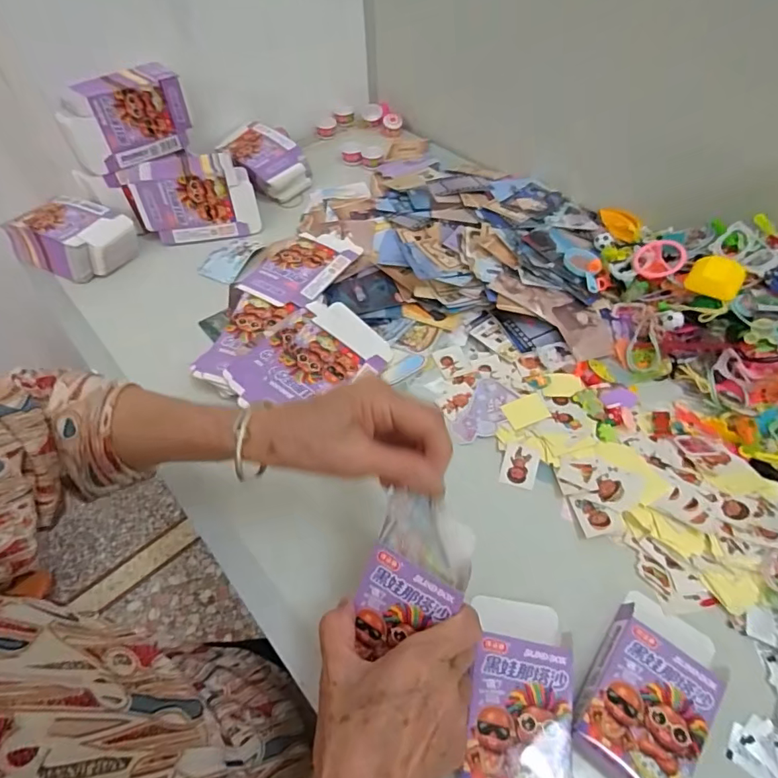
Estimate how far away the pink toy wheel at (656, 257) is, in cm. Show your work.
Endpoints: (632, 259), (687, 259)
Actual span ≈ 5.9 cm
Span in the image = 687 − 632 = 55 px
Focal length ≈ 480 px
Distance from the camera = focal length × actual span / span in the image = 480 × 5.9 / 55 = 51.5 cm
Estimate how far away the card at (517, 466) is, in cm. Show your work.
Endpoints: (523, 445), (513, 486)
Actual span ≈ 3.9 cm
Span in the image = √((523 − 513)² + (486 − 445)²) = 42 px
Distance from the camera = focal length × actual span / span in the image = 480 × 3.9 / 42 = 44.6 cm
